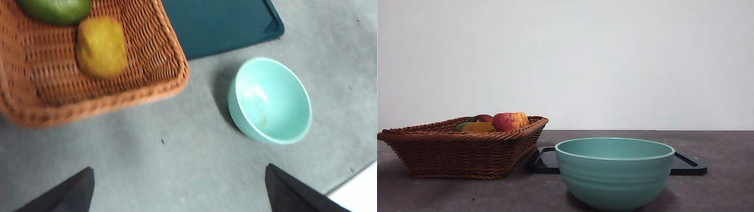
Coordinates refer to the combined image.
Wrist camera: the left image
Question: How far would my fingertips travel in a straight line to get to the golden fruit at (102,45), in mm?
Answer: Roughly 223 mm.

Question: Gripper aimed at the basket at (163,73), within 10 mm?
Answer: nope

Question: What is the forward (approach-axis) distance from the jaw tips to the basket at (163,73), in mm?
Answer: Looks like 233 mm.

